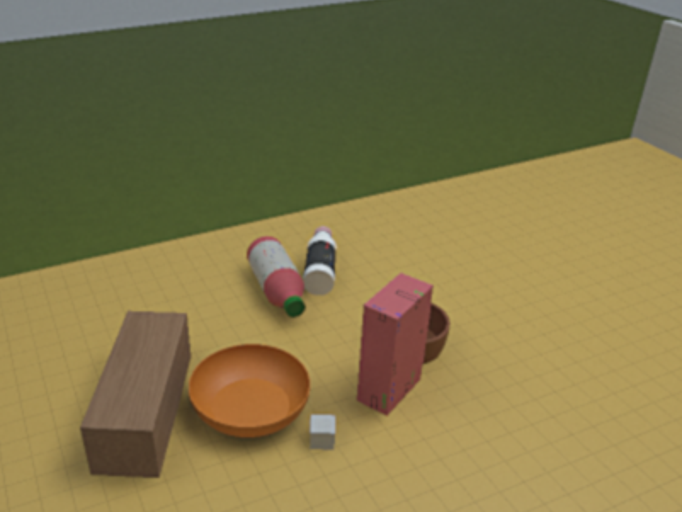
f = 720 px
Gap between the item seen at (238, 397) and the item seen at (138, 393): 1.6 centimetres
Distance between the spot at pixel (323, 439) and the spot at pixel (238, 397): 13.5 centimetres
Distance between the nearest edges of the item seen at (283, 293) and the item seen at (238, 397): 9.1 centimetres
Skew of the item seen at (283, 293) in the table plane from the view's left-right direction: 69 deg
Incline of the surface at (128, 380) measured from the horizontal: 0 deg
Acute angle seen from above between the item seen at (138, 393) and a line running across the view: 90 deg
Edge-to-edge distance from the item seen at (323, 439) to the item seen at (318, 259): 28.1 centimetres
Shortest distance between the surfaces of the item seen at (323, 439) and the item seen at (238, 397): 1.2 centimetres
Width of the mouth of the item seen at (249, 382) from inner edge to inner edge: 14.7 centimetres
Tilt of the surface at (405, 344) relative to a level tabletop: 90 deg
